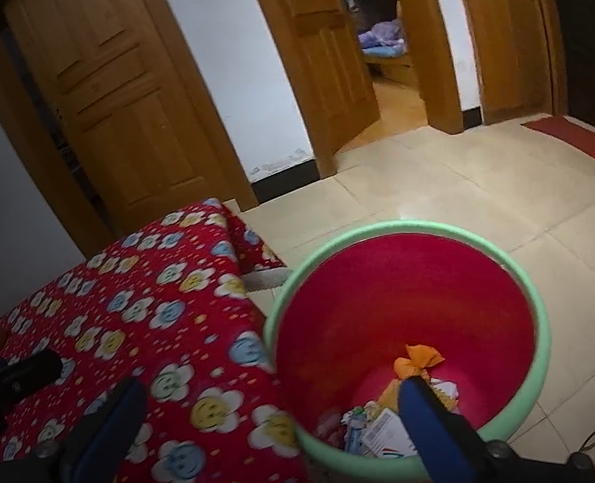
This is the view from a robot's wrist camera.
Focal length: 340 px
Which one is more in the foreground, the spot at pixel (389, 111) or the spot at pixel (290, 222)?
spot at pixel (290, 222)
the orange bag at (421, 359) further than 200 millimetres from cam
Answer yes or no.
Yes.
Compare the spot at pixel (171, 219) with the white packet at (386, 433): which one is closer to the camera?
white packet at (386, 433)
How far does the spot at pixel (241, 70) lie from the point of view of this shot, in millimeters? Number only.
1369
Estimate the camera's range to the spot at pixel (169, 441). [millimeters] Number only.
188
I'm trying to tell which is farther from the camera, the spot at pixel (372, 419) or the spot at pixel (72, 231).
spot at pixel (72, 231)
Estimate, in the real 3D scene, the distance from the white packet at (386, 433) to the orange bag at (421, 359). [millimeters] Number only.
140
